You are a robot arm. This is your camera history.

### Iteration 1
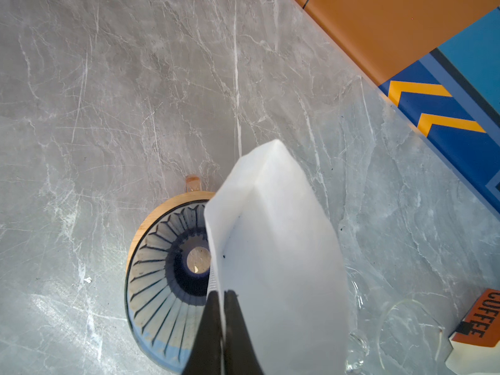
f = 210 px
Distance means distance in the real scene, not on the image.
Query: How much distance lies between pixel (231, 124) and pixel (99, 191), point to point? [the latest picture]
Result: 7.7 in
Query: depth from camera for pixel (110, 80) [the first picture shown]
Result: 10.3 in

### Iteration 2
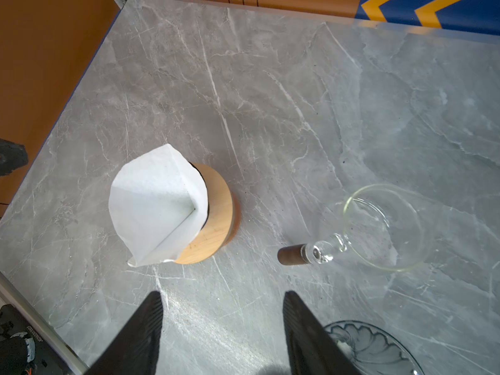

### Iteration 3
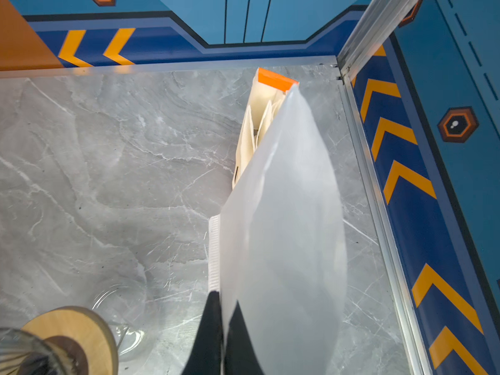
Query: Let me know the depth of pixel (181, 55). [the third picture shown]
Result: 15.9 in
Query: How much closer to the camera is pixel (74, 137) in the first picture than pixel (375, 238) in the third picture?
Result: 5.1 in
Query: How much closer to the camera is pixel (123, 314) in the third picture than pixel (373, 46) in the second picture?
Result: 3.8 in
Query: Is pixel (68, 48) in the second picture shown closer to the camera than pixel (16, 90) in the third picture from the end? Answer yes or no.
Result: no
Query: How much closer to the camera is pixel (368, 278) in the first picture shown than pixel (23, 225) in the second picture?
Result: 2.4 in
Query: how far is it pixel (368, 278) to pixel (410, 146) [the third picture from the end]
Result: 9.3 in
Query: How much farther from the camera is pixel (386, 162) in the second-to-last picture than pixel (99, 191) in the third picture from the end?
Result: 3.7 in
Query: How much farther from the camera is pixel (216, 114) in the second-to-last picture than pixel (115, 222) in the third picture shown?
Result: 3.5 in
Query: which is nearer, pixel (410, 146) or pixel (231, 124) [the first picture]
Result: pixel (231, 124)
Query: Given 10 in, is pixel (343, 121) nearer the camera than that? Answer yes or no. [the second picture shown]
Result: no
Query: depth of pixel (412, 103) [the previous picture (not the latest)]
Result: 13.8 in
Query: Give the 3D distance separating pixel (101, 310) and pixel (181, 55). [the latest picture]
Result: 17.2 in
